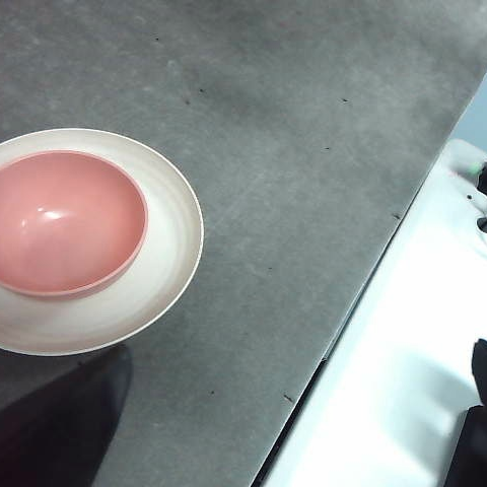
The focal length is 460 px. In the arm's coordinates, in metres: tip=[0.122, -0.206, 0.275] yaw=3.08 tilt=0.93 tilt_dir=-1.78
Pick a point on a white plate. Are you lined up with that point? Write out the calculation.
White plate: pixel (13, 322)
Going straight down, the gripper lands at: (235, 469)
Offset right in the picture ≈ -0.170 m
Offset up in the picture ≈ 0.092 m
Picture right, in the arm's axes = (cos(yaw), sin(yaw)) = (cos(3.08), sin(3.08)) = (-0.998, 0.062)
Picture up, in the arm's axes = (-sin(yaw), cos(yaw)) = (-0.062, -0.998)
Move = offset right × picture right + offset up × picture up = -0.170 × (-0.998, 0.062) + 0.092 × (-0.062, -0.998) = (0.164, -0.102) m
New position = tip + move = (0.122, -0.206) + (0.164, -0.102) = (0.286, -0.308) m
Distance to move = √(0.164² + (-0.102)²) = 0.193 m
Lined up (within 0.02 m)? 0.193 ≥ 0.02, so no
